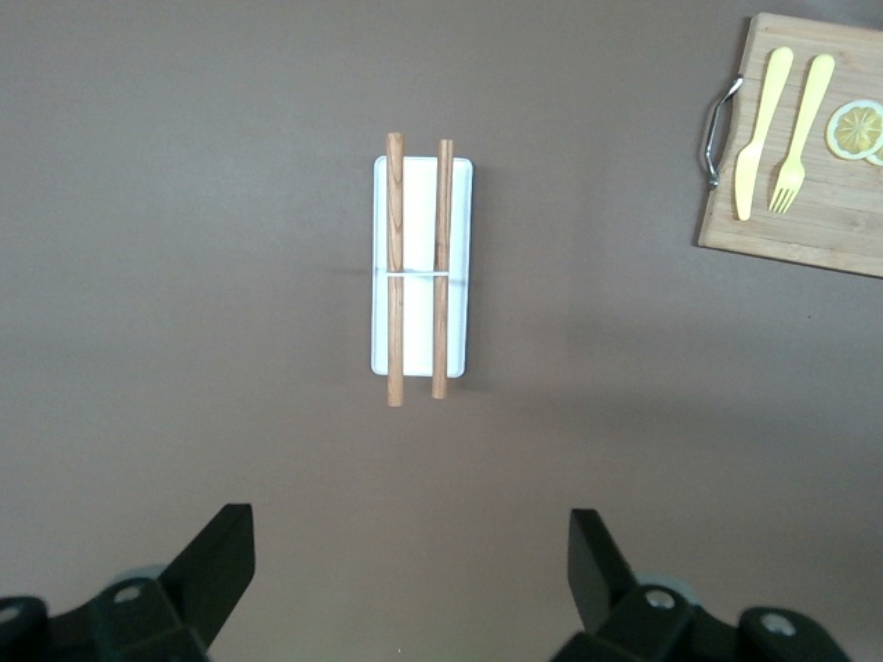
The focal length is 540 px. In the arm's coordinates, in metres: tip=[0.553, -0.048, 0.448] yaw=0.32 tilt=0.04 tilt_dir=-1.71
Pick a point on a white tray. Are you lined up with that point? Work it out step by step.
White tray: at (418, 228)
Spot straight below the gripper: (441, 357)
Gap right in the picture ≈ -0.024 m
Gap up in the picture ≈ 0.129 m
Picture right, in the arm's axes = (cos(yaw), sin(yaw)) = (cos(0.32), sin(0.32)) = (0.949, 0.315)
Picture up, in the arm's axes = (-sin(yaw), cos(yaw)) = (-0.315, 0.949)
Move = gap right × picture right + gap up × picture up = -0.024 × (0.949, 0.315) + 0.129 × (-0.315, 0.949) = (-0.063, 0.115) m
Goal = tip + move = (0.553, -0.048) + (-0.063, 0.115) = (0.490, 0.067) m
Distance to move = √((-0.063)² + 0.115²) = 0.131 m
Lined up (within 0.02 m)? 0.131 ≥ 0.02, so no
